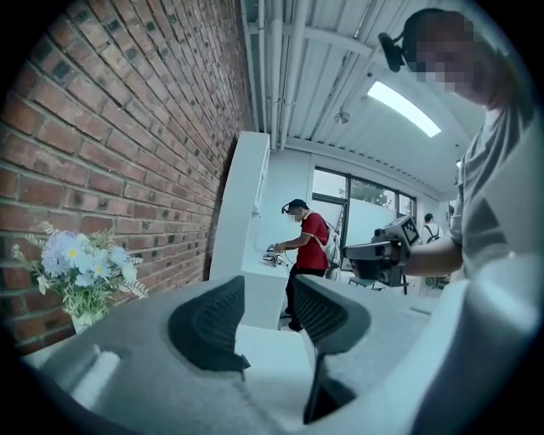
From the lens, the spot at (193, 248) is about 2.5 feet away.
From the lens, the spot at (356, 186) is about 8.7 feet away.
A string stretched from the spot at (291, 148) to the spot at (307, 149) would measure 1.0 feet.
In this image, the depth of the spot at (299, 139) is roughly 7.5 feet.
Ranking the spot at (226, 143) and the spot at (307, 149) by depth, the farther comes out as the spot at (307, 149).
